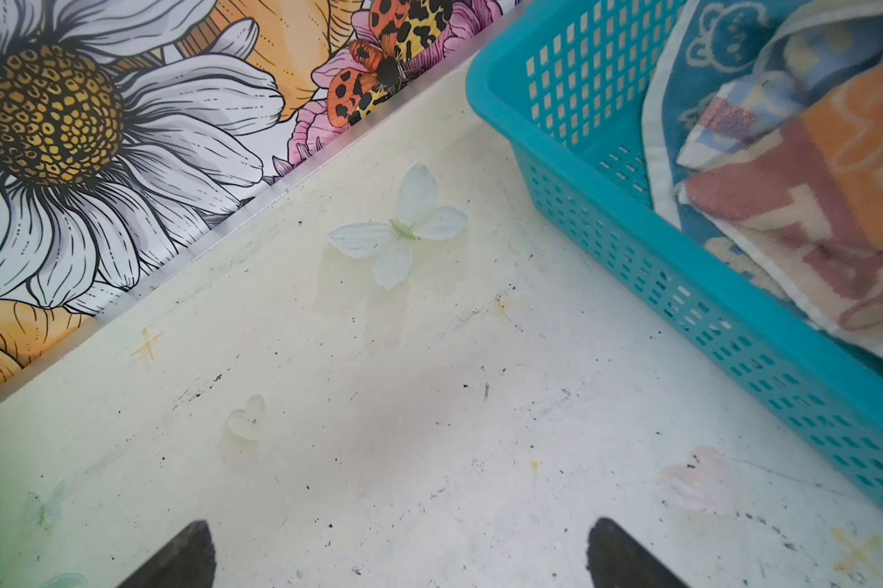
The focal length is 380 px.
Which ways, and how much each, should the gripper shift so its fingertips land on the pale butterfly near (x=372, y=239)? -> From the current fingertip position, the pale butterfly near (x=372, y=239) is reached by moving 2.2 centimeters to the left, 0.5 centimeters up and 26.1 centimeters forward.
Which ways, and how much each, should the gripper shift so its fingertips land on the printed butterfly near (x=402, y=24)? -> From the current fingertip position, the printed butterfly near (x=402, y=24) is reached by moving 0.6 centimeters to the right, 16.5 centimeters up and 38.1 centimeters forward.
